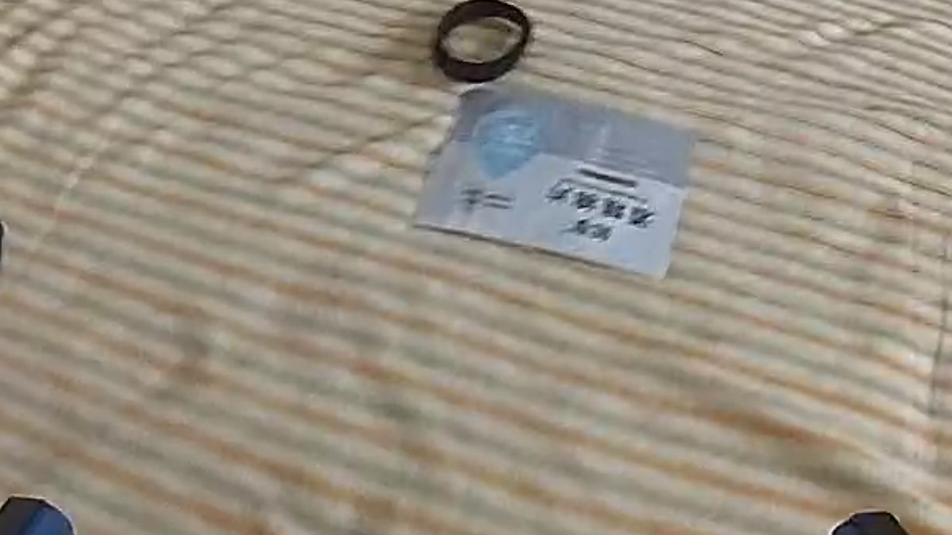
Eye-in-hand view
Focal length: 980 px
The actual length of the small label at (x=551, y=171) is close to 79 mm.
Measured from the camera, the small label at (x=551, y=171) is 303 mm away.
